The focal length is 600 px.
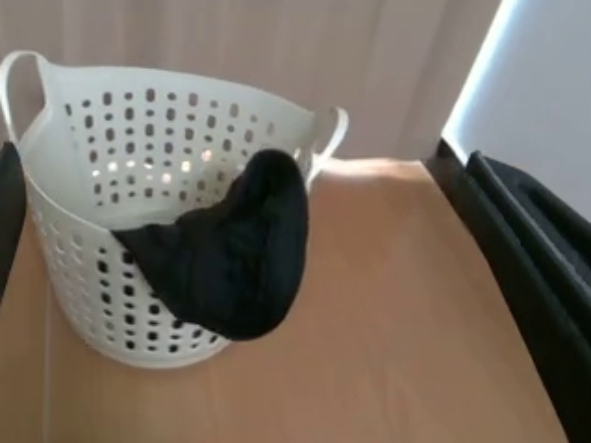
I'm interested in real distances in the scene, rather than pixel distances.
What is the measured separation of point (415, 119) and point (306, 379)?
63.3 centimetres

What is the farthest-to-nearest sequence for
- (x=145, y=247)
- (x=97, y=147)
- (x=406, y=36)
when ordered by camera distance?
(x=406, y=36)
(x=97, y=147)
(x=145, y=247)

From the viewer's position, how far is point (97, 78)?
885 mm

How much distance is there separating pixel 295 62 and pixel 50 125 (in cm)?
48.9

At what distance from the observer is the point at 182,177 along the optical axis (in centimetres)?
104.8

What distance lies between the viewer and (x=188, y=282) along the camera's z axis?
2.018 feet

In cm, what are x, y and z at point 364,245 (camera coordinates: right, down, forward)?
(13.0, 4.6, 121.0)

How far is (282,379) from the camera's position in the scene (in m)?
0.935

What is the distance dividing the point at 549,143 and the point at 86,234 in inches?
32.13

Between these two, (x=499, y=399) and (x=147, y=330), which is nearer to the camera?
(x=147, y=330)

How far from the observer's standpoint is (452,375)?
1017 millimetres

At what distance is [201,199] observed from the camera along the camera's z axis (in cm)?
107.0

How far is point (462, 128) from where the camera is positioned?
1332 mm

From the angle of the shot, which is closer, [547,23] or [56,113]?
[56,113]

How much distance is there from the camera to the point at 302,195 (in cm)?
67.5

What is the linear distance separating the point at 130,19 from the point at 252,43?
22.4cm

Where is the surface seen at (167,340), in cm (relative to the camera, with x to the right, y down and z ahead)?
(-17.3, 16.1, 80.3)

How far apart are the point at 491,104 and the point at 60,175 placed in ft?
2.742

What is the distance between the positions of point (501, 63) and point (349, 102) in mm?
289

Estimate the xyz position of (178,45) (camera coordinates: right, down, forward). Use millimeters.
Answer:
(-205, -311, 1034)

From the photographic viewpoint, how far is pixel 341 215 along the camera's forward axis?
1267 mm

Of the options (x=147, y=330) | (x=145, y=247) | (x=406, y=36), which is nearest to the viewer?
(x=145, y=247)

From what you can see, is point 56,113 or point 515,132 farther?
point 515,132
